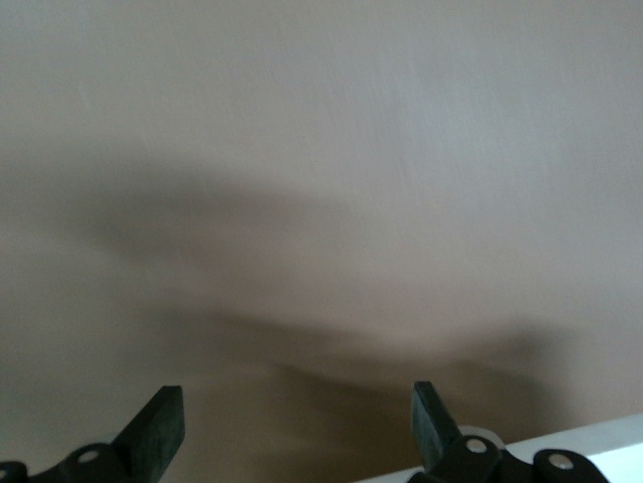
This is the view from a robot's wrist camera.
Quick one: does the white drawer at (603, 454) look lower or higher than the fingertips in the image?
Lower.
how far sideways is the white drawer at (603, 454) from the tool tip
119 mm to the right.
